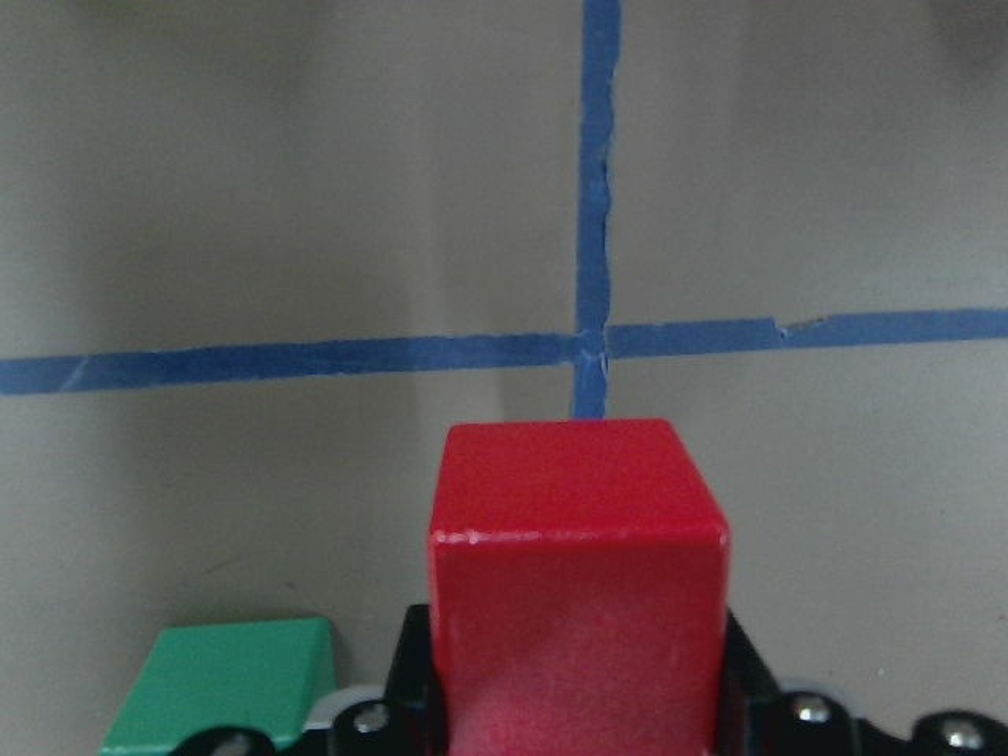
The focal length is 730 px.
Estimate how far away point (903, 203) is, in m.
0.206
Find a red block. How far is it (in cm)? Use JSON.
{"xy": [578, 534], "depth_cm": 11.5}
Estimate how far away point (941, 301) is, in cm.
21.7
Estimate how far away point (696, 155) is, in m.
0.195
